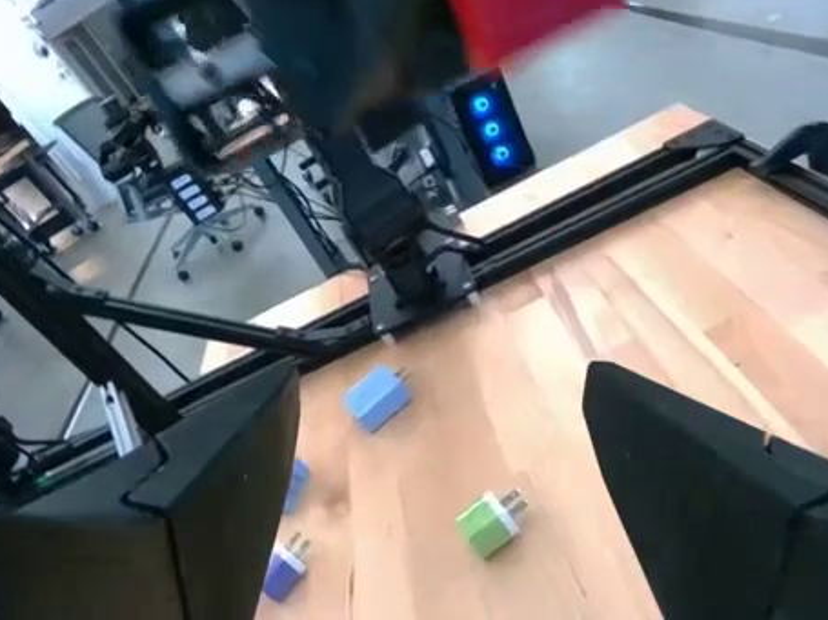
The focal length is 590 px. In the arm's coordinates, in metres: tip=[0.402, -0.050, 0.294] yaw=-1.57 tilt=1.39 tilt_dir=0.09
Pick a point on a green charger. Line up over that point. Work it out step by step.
Green charger: pixel (488, 526)
Spot straight below the gripper: below the image
Gap right in the image ~ -0.082 m
Gap up in the image ~ 0.176 m
Image right, in the arm's axes = (cos(yaw), sin(yaw)) = (cos(-1.57), sin(-1.57)) = (0.001, -1.000)
Image up, in the arm's axes = (-sin(yaw), cos(yaw)) = (1.000, 0.001)
Move = gap right * image right + gap up * image up = -0.082 * (0.001, -1.000) + 0.176 * (1.000, 0.001) = (0.176, 0.082) m
Goal = tip + move = (0.402, -0.050) + (0.176, 0.082) = (0.578, 0.032) m
Length of the move = sqrt(0.176**2 + 0.082**2) = 0.194 m
Lined up already (within 0.02 m)? 0.194 >= 0.02, so no
